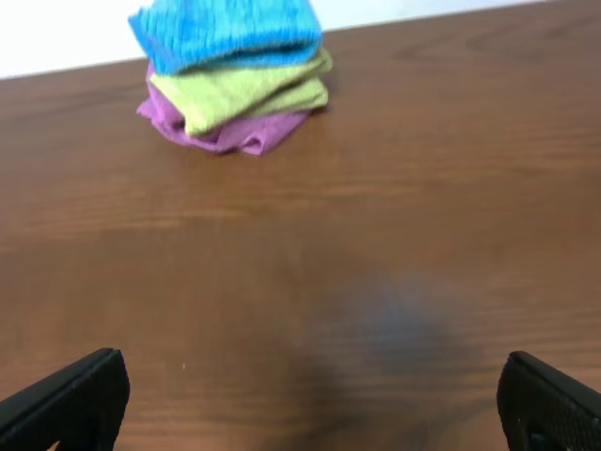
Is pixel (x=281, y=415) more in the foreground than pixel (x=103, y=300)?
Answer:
yes
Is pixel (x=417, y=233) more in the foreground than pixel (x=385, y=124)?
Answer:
yes
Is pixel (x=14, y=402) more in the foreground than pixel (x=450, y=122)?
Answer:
yes
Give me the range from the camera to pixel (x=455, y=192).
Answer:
13.9 in
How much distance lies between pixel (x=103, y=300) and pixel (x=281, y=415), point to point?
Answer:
6.8 in
